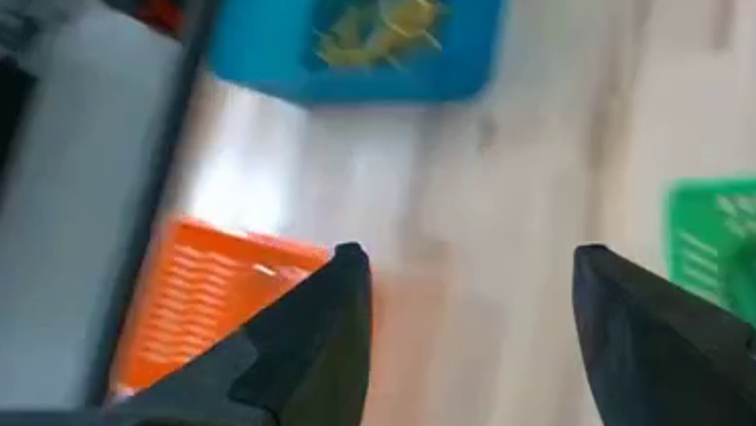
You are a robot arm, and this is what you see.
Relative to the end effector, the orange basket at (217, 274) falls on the left.
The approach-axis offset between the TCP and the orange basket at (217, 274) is 11.6 in.
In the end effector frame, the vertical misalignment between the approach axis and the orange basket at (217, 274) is 6.8 in down.
